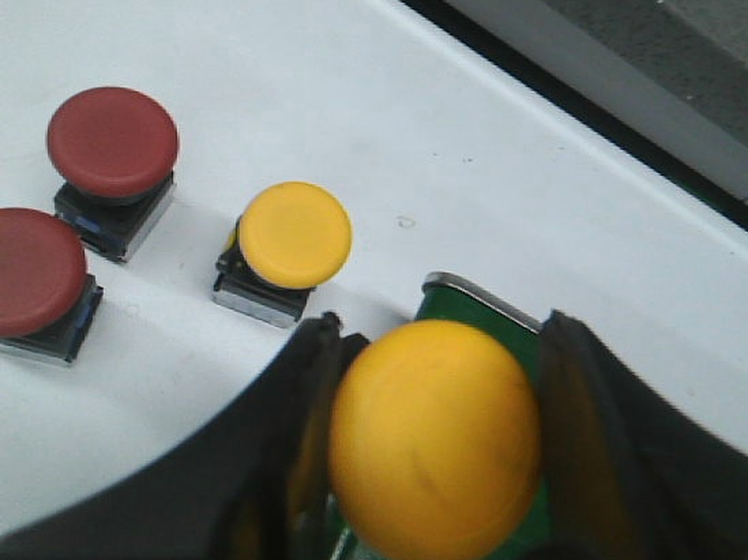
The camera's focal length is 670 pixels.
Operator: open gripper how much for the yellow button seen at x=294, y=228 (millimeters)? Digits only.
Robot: 38
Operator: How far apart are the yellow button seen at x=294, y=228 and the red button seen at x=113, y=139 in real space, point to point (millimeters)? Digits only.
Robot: 64
